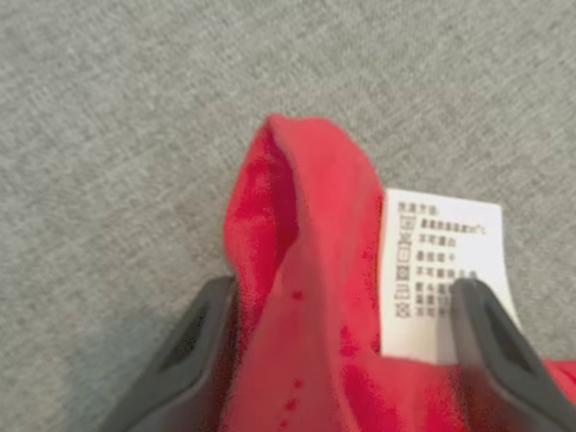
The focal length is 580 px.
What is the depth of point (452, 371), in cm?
10.1
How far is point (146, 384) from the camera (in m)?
0.08
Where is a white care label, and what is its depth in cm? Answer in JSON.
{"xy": [443, 249], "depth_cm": 10.9}
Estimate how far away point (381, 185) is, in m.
0.11
